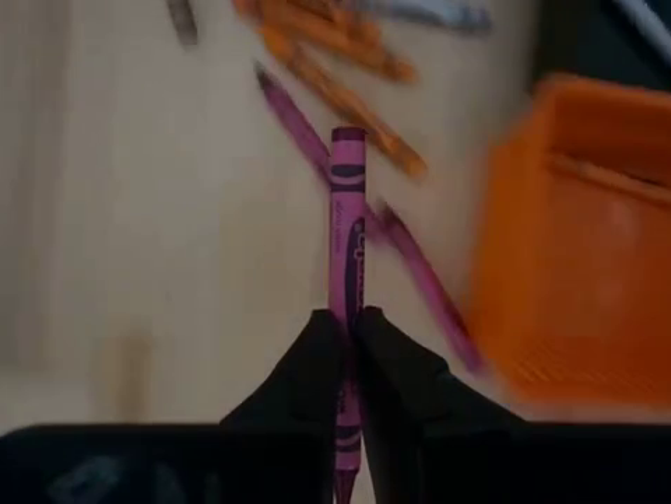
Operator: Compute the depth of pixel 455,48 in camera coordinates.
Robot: 210 millimetres
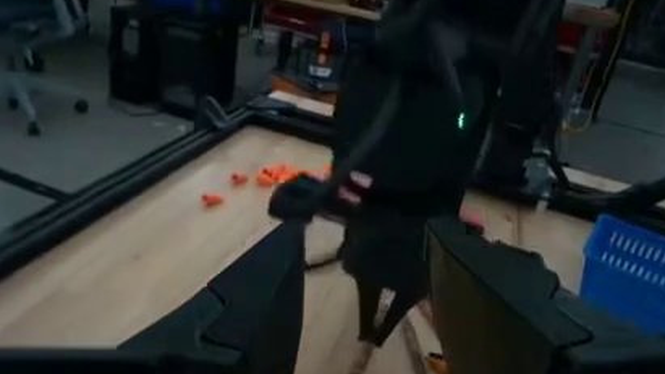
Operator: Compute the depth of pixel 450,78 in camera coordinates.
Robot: 227 millimetres
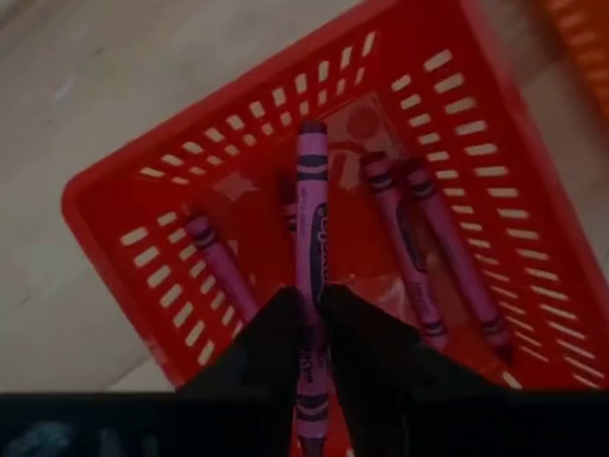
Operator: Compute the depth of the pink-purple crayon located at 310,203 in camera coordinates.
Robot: 98 millimetres
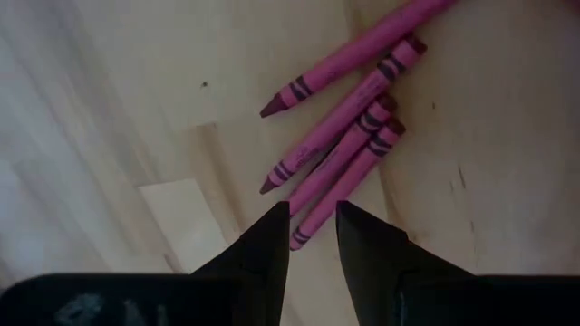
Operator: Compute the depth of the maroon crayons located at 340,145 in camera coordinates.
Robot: 120 millimetres
